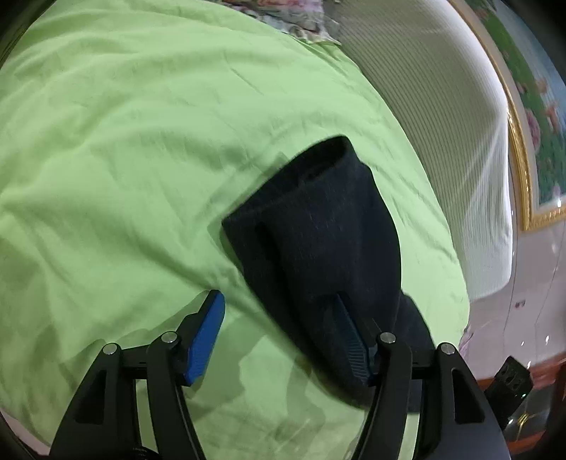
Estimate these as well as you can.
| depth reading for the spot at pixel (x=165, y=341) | 7 centimetres |
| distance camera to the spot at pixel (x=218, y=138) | 16 centimetres |
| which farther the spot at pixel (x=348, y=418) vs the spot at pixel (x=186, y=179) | The spot at pixel (x=348, y=418) |
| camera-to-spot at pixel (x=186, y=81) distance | 15 centimetres |
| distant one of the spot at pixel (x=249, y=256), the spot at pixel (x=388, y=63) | The spot at pixel (x=388, y=63) |
